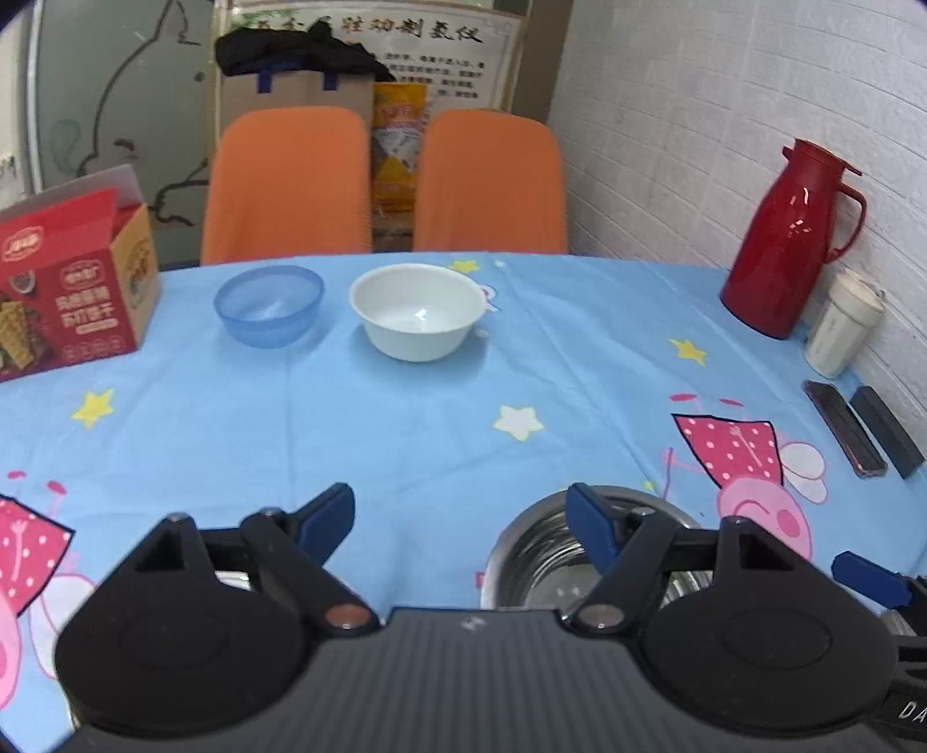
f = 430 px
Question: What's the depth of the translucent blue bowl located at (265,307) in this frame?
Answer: From where the picture was taken, the translucent blue bowl located at (265,307) is about 37.9 centimeters away.

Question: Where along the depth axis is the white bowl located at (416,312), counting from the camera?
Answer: Measured from the camera, the white bowl located at (416,312) is 40.4 centimeters away.

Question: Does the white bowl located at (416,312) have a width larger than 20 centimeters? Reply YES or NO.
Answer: NO.

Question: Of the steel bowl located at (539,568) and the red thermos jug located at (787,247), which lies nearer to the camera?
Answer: Between the steel bowl located at (539,568) and the red thermos jug located at (787,247), the one closer to the camera is the steel bowl.

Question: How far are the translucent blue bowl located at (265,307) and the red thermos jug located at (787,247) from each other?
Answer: Measured in 3D, the distance from the translucent blue bowl located at (265,307) to the red thermos jug located at (787,247) is 65.2 centimeters.

